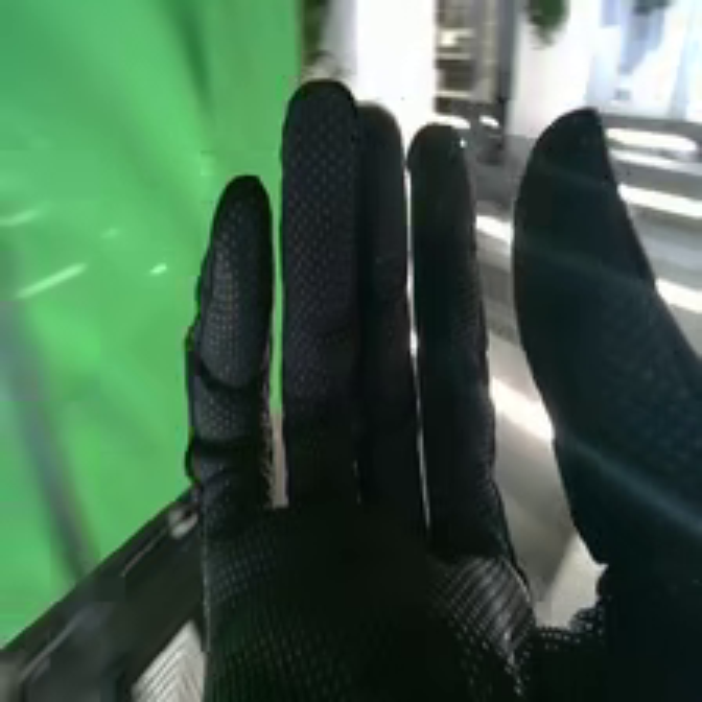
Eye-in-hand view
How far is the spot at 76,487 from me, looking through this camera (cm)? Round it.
96
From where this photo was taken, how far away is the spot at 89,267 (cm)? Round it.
90
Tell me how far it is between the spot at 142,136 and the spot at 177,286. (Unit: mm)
247
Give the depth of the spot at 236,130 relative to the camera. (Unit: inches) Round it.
44
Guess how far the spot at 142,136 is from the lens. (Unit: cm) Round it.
94
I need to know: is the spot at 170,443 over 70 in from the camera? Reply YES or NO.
NO
